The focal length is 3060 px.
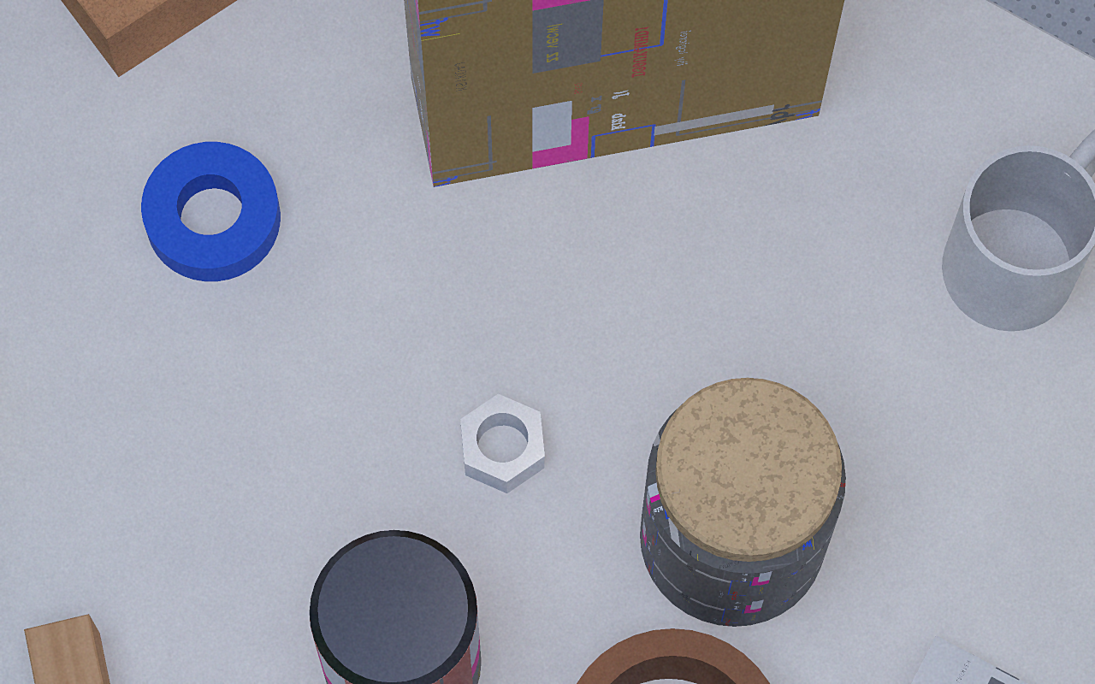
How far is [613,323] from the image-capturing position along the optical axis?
4.937ft

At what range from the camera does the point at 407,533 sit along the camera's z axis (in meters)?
1.36

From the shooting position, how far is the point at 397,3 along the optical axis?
61.42 inches

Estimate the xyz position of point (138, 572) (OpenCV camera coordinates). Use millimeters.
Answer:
(-196, 110, 1463)

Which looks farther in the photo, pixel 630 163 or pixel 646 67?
pixel 630 163

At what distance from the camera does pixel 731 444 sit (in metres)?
1.35

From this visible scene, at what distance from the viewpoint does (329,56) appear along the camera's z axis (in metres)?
1.55

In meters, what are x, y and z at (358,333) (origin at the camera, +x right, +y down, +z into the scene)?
(-0.093, -0.004, 1.503)

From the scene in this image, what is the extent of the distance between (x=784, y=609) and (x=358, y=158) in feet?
1.03

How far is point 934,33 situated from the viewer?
155.6 cm

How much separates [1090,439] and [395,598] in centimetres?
36.5

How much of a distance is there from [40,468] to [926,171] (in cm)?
46.2

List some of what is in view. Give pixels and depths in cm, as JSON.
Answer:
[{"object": "can", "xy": [395, 613], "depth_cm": 134.4}]

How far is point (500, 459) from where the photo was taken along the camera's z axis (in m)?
1.48

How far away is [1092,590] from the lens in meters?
1.46

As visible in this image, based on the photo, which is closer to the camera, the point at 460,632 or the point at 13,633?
the point at 460,632

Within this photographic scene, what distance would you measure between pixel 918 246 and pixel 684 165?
123mm
